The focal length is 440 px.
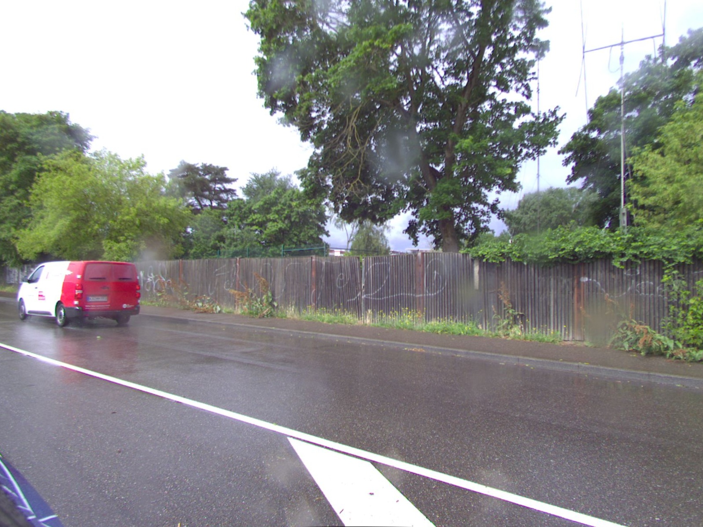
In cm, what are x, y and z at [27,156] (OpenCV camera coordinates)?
(-2174, -700, 2981)

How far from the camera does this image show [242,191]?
78.1 m

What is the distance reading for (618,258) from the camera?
9.02 metres

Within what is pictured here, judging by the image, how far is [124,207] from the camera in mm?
23393

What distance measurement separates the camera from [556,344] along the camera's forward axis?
30.9ft

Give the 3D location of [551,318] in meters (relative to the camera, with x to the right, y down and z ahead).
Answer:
(4.59, 1.22, 9.96)

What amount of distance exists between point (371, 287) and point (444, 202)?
6.44 metres

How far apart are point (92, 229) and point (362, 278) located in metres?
17.2

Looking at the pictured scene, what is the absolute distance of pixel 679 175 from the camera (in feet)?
31.7

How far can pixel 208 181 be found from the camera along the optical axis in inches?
3086

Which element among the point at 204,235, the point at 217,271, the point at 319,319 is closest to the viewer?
the point at 319,319

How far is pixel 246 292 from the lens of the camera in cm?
1635

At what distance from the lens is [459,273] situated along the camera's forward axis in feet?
37.3

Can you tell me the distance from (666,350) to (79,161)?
2826cm

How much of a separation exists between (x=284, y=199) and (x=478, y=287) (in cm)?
6338

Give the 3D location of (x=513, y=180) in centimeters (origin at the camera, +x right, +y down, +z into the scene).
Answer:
(825, -410, 2207)

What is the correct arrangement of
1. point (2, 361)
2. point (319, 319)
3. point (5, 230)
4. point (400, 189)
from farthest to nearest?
point (5, 230)
point (400, 189)
point (319, 319)
point (2, 361)

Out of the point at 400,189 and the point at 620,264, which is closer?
the point at 620,264

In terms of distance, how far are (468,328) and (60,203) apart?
72.9 feet

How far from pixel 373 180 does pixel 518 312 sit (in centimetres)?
1313

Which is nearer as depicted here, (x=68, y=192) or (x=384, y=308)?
(x=384, y=308)

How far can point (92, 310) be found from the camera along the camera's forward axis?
11440 mm

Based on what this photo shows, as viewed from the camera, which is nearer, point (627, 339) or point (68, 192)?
point (627, 339)
